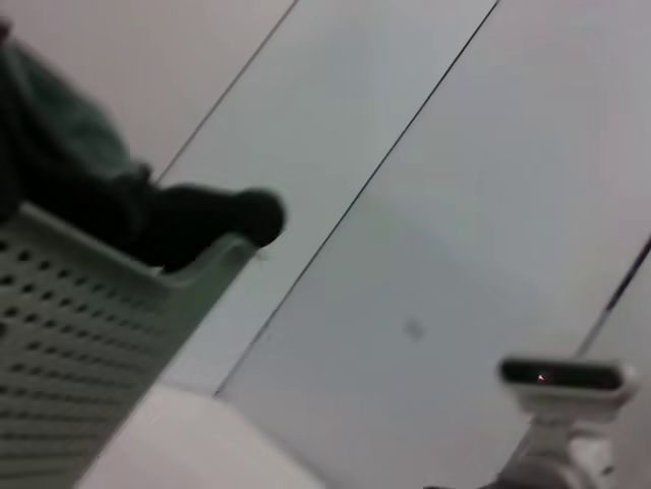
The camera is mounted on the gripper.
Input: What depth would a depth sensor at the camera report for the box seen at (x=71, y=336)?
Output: 24.2 cm.
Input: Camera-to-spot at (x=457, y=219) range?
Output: 92.0 cm.
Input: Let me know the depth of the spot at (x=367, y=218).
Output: 93.1 cm.
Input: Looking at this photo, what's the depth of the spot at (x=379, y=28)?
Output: 79.1 cm.
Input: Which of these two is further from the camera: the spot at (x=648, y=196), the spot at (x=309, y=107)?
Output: The spot at (x=648, y=196).
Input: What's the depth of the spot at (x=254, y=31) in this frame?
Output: 63.1 cm.
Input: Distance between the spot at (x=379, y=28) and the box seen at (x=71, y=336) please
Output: 65.5 cm.
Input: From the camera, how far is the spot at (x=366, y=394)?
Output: 88.5 cm.
